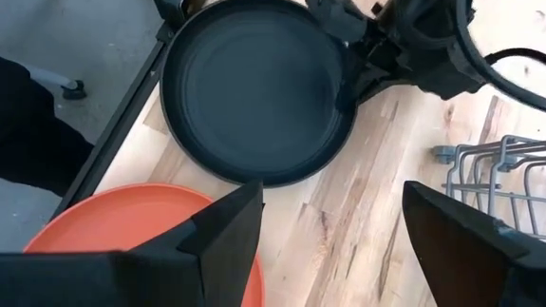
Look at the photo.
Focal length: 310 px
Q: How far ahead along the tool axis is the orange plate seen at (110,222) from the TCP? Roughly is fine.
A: 5in.
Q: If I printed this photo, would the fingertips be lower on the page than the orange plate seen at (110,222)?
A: No.
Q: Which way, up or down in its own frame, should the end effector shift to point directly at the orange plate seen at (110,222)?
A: Down.
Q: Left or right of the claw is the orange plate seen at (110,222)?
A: Left.
